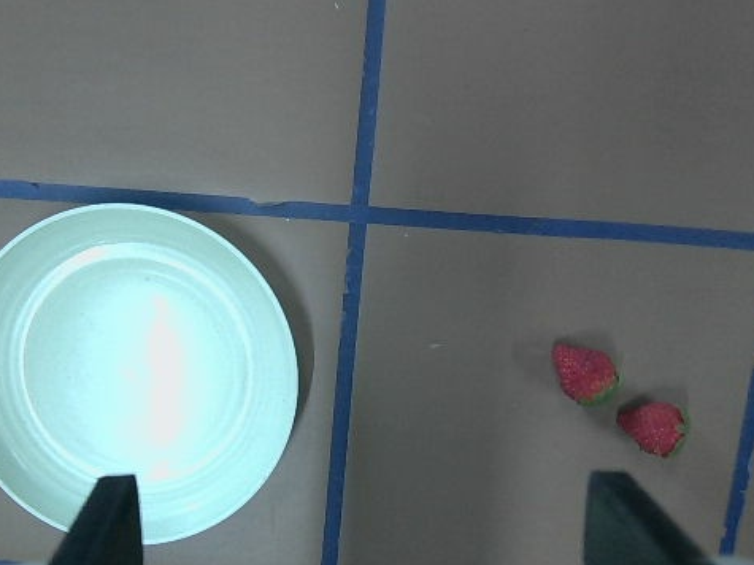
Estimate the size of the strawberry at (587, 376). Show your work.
True size ~ 3.3 cm
Opposite edges: (556, 370), (618, 383)
Size in the image = sqrt((618 - 556)**2 + (383 - 370)**2) = 63 px
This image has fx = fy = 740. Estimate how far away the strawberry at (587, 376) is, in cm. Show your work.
Depth = focal length * true size / size in the image = 740 * 3.3 / 63 = 38.8 cm
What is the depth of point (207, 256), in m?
0.415
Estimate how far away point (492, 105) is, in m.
0.409
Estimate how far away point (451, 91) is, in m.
0.409
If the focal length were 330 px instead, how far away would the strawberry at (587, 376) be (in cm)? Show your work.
Depth = focal length * true size / size in the image = 330 * 3.3 / 63 = 17.3 cm
